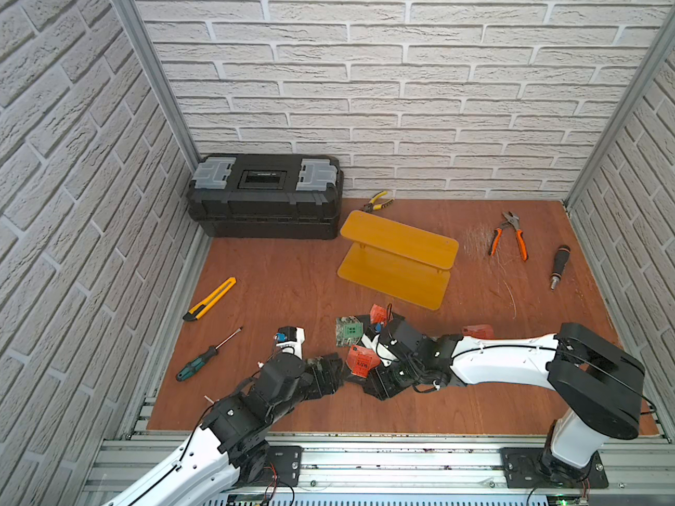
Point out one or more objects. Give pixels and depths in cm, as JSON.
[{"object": "black orange screwdriver handle", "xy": [562, 256], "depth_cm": 107.8}, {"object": "yellow handled pliers", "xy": [371, 206], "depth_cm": 121.2}, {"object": "yellow utility knife", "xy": [196, 312], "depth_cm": 96.1}, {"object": "green handled screwdriver", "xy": [191, 368], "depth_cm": 85.8}, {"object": "yellow two-tier wooden shelf", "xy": [388, 256], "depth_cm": 94.2}, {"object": "orange handled pliers", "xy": [510, 220], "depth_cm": 116.7}]
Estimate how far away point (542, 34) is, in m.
0.871
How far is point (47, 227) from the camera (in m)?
0.631
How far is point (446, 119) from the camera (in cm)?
104.6
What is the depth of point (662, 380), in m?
0.881
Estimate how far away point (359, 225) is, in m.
0.981
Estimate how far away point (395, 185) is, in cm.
123.0
